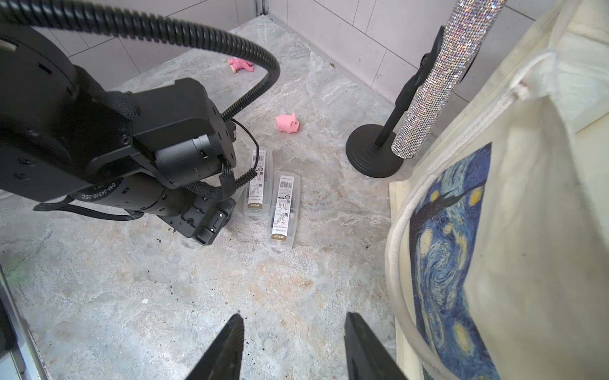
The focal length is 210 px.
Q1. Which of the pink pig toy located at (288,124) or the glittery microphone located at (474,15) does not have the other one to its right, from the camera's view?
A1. the glittery microphone

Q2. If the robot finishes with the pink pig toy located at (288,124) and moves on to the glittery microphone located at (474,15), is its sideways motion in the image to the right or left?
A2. right

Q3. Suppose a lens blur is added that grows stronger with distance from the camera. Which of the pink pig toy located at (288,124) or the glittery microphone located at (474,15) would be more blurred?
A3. the pink pig toy

